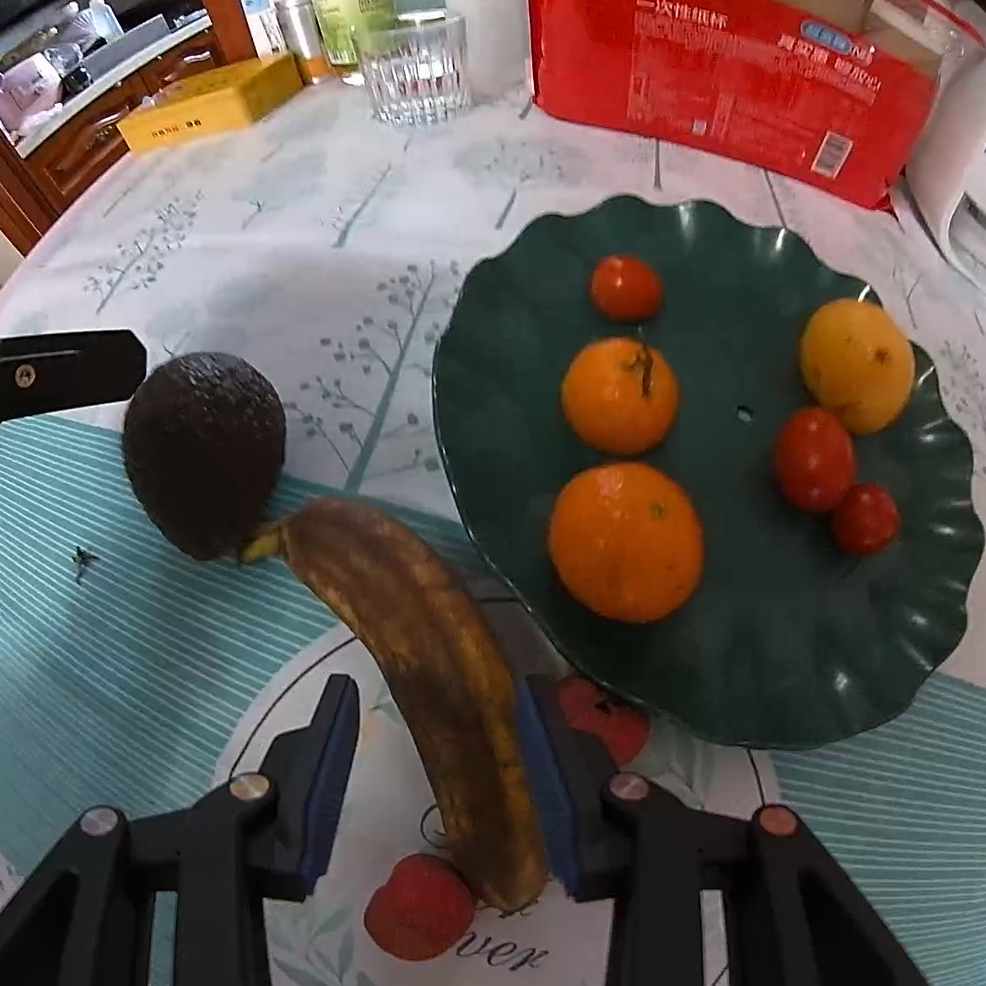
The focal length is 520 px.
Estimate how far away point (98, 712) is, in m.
0.17
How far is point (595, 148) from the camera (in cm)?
25.2
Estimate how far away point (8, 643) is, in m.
0.19
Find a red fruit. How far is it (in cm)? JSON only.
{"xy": [417, 916], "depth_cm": 11.5}
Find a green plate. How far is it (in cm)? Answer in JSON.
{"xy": [797, 642], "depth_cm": 14.4}
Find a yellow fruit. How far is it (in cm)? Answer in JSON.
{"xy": [858, 371], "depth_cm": 13.7}
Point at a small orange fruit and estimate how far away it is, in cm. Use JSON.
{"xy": [624, 535], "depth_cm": 13.0}
